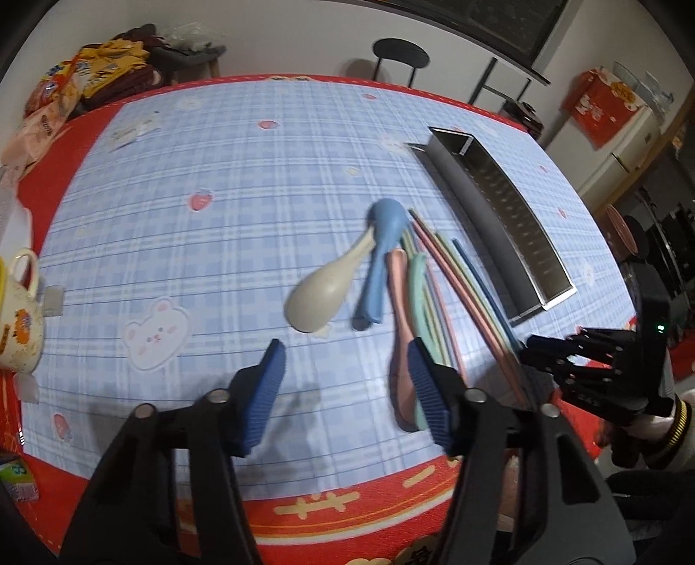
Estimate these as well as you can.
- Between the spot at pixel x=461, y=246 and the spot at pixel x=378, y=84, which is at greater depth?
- the spot at pixel x=378, y=84
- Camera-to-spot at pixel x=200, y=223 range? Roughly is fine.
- 22cm
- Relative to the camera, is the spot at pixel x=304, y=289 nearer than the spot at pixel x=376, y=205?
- yes
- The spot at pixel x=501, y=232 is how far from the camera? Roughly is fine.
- 26cm
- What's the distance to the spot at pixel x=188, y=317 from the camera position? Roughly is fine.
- 18cm
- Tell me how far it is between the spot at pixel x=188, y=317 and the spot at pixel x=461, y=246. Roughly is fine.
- 28cm
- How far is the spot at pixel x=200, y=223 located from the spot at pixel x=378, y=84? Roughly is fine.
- 50cm
